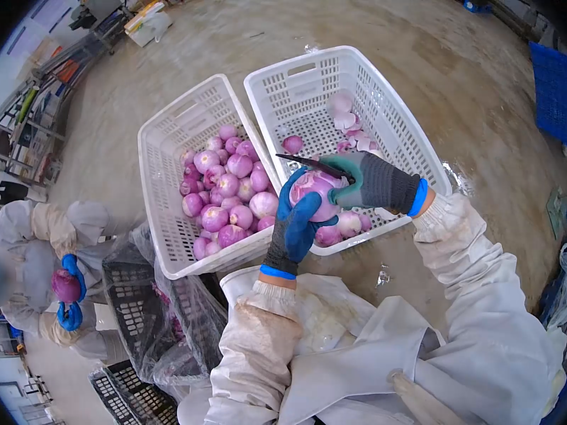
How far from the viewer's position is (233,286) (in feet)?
1.190

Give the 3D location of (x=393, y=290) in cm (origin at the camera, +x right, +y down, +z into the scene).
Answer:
(44.5, 31.1, 75.8)

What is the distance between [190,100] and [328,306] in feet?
2.697

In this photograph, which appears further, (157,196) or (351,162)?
(157,196)

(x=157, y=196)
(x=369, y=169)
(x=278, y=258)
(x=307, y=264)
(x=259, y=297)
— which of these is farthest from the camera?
(x=307, y=264)

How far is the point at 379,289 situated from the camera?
74.0cm

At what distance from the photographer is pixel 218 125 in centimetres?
91.5

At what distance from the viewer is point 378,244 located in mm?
763

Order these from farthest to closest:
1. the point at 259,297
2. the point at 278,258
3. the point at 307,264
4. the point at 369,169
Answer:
the point at 307,264 > the point at 278,258 > the point at 259,297 > the point at 369,169

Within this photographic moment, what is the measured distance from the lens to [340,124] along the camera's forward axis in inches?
33.49

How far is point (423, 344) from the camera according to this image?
0.213m

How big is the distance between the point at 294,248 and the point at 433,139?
986 mm

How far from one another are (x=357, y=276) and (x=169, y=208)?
73.3cm

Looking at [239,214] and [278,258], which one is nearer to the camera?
[278,258]

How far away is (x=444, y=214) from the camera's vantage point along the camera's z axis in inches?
8.83

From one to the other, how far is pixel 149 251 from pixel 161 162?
0.374 metres

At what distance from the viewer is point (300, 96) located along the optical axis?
800mm

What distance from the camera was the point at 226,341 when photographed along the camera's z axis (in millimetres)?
269

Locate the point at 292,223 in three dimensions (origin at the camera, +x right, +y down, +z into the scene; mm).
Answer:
(13, 15, 295)

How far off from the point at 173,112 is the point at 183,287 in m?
0.654

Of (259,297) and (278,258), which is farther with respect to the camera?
(278,258)

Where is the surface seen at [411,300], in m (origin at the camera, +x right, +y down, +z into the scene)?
(0.546, 0.368, 0.764)

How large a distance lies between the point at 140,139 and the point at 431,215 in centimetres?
91.4
